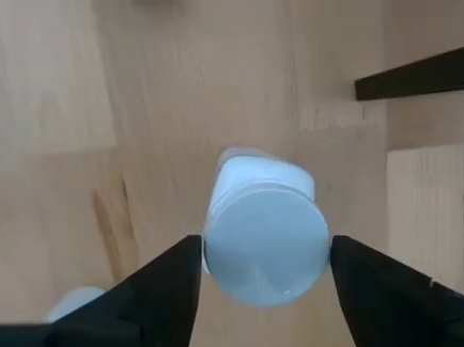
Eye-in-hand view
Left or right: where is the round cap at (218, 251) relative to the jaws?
left
